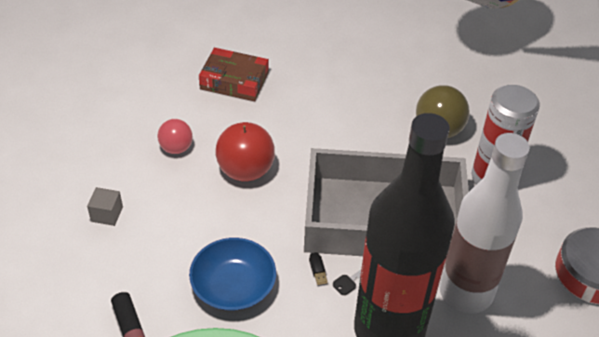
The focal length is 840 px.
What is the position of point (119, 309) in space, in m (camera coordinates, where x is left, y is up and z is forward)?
(0.185, -0.145, 0.870)

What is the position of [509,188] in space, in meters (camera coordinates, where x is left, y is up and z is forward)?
(-0.191, -0.018, 0.768)

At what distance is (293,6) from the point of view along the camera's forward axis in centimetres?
123.9

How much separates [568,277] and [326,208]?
0.280 metres

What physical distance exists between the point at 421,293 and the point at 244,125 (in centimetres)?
32.2

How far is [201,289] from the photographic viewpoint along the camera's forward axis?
2.946ft

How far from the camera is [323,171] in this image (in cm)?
100.8

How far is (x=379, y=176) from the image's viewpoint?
3.306ft

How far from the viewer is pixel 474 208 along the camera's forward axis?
0.796m

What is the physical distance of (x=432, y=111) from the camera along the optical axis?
1.026m

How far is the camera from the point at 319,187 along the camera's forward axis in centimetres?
100.7

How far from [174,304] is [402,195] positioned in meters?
0.316

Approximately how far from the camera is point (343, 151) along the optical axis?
3.235 feet

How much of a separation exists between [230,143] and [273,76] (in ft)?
0.643
